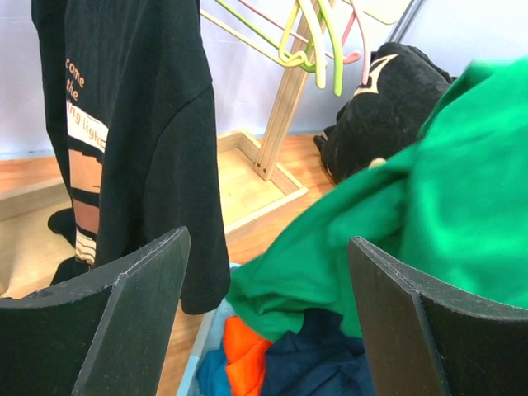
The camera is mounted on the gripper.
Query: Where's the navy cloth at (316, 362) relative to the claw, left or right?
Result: right
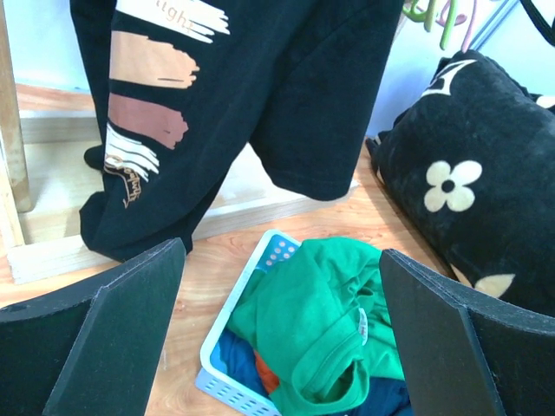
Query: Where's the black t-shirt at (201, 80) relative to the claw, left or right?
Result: left
